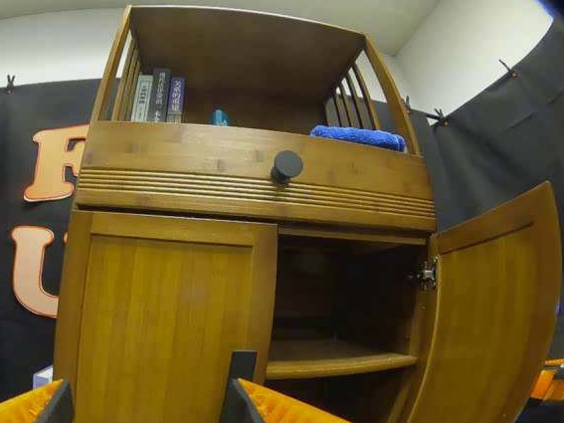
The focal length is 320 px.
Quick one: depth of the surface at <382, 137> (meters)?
About 0.511 m.

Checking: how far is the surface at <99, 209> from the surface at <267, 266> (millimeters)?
I'd say 224 mm.

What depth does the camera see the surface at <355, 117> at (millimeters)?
787 mm, roughly.

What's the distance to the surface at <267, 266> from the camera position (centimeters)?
It's roughly 38.4 cm from the lens.

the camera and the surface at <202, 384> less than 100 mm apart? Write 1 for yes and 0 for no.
0

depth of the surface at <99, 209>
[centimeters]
Looks like 34.6 cm.

